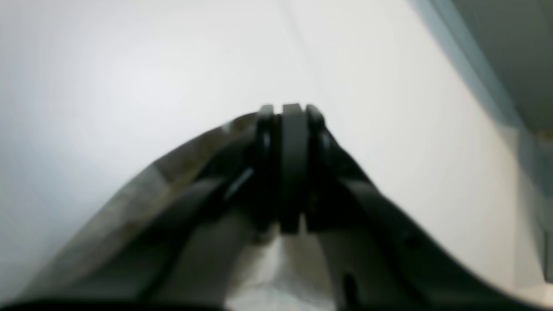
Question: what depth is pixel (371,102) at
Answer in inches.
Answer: 13

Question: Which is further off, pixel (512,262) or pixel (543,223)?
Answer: pixel (543,223)

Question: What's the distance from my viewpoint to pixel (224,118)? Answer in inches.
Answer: 9

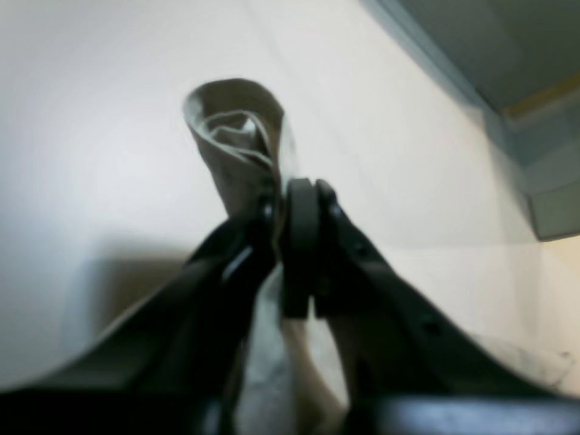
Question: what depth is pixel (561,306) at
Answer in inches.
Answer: 23

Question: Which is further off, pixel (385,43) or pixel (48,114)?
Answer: pixel (385,43)

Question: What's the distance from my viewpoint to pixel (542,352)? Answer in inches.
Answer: 19

